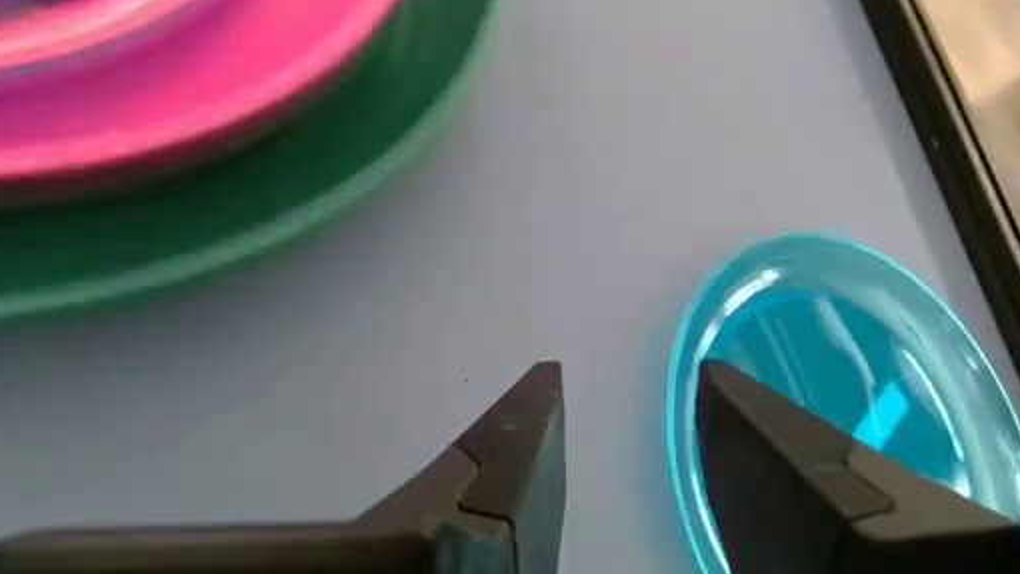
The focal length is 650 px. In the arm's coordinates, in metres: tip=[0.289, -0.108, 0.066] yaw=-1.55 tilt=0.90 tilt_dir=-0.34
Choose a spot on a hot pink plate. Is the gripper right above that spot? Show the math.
Hot pink plate: pixel (127, 47)
Where the gripper would land: (496, 481)
Gap right in the image: about -0.094 m
Gap up in the image: about 0.064 m
Image right, in the arm's axes = (cos(yaw), sin(yaw)) = (cos(-1.55), sin(-1.55)) = (0.021, -1.000)
Image up, in the arm's axes = (-sin(yaw), cos(yaw)) = (1.000, 0.021)
Move = gap right * image right + gap up * image up = -0.094 * (0.021, -1.000) + 0.064 * (1.000, 0.021) = (0.062, 0.095) m
Goal = tip + move = (0.289, -0.108) + (0.062, 0.095) = (0.351, -0.013) m
Length of the move = sqrt(0.062^2 + 0.095^2) = 0.113 m
Lined up (within 0.02 m)? 0.113 >= 0.02, so no
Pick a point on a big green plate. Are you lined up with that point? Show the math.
Big green plate: pixel (47, 261)
Where the gripper would land: (496, 481)
Gap right in the image: about -0.098 m
Gap up in the image: about 0.025 m
Image right, in the arm's axes = (cos(yaw), sin(yaw)) = (cos(-1.55), sin(-1.55)) = (0.021, -1.000)
Image up, in the arm's axes = (-sin(yaw), cos(yaw)) = (1.000, 0.021)
Move = gap right * image right + gap up * image up = -0.098 * (0.021, -1.000) + 0.025 * (1.000, 0.021) = (0.023, 0.099) m
Goal = tip + move = (0.289, -0.108) + (0.023, 0.099) = (0.312, -0.009) m
Length of the move = sqrt(0.023^2 + 0.099^2) = 0.102 m
Lined up (within 0.02 m)? 0.102 >= 0.02, so no
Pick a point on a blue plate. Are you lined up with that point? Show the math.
Blue plate: pixel (815, 315)
Where the gripper would land: (496, 481)
Gap right in the image: about 0.117 m
Gap up in the image: about 0.069 m
Image right, in the arm's axes = (cos(yaw), sin(yaw)) = (cos(-1.55), sin(-1.55)) = (0.021, -1.000)
Image up, in the arm's axes = (-sin(yaw), cos(yaw)) = (1.000, 0.021)
Move = gap right * image right + gap up * image up = 0.117 * (0.021, -1.000) + 0.069 * (1.000, 0.021) = (0.071, -0.116) m
Goal = tip + move = (0.289, -0.108) + (0.071, -0.116) = (0.360, -0.224) m
Length of the move = sqrt(0.071^2 + (-0.116)^2) = 0.136 m
Lined up (within 0.02 m)? 0.136 >= 0.02, so no
